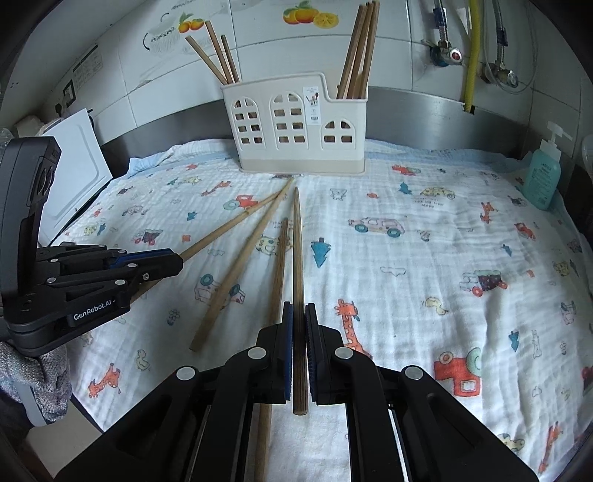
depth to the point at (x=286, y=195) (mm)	267
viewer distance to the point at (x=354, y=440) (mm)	43
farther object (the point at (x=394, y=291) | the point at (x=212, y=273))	point at (x=212, y=273)
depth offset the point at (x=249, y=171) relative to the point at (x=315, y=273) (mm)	152
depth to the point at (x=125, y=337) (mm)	151
